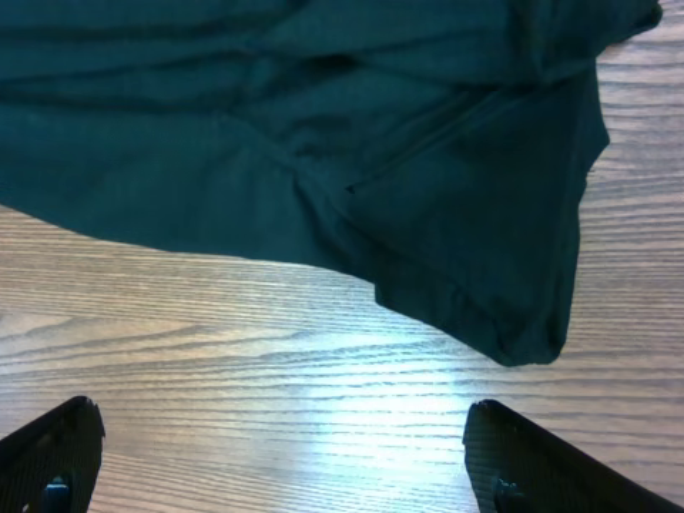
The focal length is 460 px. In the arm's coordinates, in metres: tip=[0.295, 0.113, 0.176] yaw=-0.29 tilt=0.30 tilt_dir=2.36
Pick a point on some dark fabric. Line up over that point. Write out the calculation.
Dark fabric: at (361, 137)
Spot straight below the gripper: (369, 229)
Error right in the image ≈ -0.008 m
Error up in the image ≈ 0.051 m
Image right, in the arm's axes = (cos(yaw), sin(yaw)) = (cos(-0.29), sin(-0.29)) = (0.958, -0.286)
Image up, in the arm's axes = (-sin(yaw), cos(yaw)) = (0.286, 0.958)
Move = error right × image right + error up × image up = -0.008 × (0.958, -0.286) + 0.051 × (0.286, 0.958) = (0.007, 0.051) m
Goal = tip + move = (0.295, 0.113) + (0.007, 0.051) = (0.302, 0.164) m
Length of the move = √(0.007² + 0.051²) = 0.051 m
Lined up before moving (within 0.02 m)? 0.051 ≥ 0.02, so no
